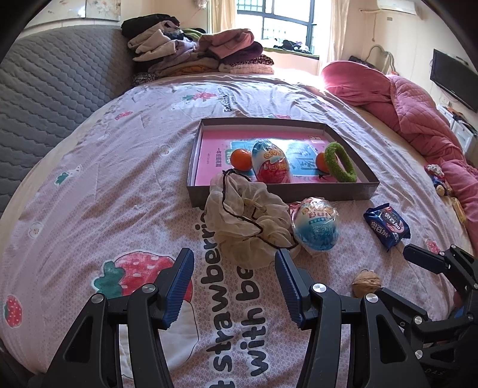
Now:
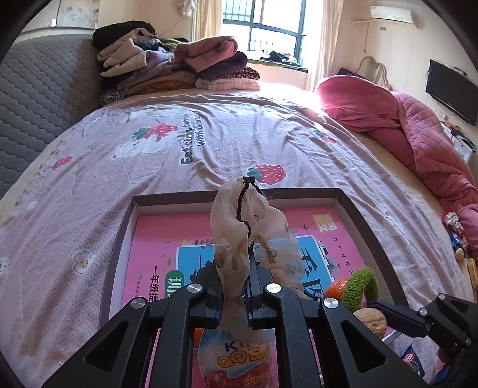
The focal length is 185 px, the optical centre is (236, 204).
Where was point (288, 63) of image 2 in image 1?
[300, 51]
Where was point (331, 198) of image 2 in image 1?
[321, 130]
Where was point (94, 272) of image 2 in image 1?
[175, 154]
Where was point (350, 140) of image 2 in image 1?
[343, 107]
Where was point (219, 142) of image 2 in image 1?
[247, 103]
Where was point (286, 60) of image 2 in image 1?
[298, 48]
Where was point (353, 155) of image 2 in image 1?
[344, 116]
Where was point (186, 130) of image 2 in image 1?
[223, 96]
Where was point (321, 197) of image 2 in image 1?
[314, 127]
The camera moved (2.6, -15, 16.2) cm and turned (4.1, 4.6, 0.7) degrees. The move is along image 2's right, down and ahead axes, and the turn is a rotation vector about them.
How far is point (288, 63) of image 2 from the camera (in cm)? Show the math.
Same point in image 1: (300, 51)
Lens distortion: too large to triangulate
Depth ~ 215.6 cm
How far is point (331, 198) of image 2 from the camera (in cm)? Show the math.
Same point in image 1: (321, 130)
Lens distortion: too large to triangulate
Depth ~ 26.2 cm
